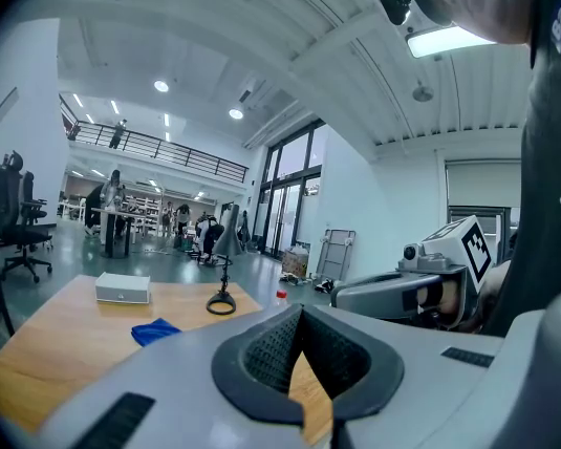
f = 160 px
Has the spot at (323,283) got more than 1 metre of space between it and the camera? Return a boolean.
true
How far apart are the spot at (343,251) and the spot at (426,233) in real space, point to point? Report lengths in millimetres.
1350 millimetres
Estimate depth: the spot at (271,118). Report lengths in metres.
4.612 metres
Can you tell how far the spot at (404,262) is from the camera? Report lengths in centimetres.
16.1 centimetres
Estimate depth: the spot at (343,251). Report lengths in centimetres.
259.0 centimetres
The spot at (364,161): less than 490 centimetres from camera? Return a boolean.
true
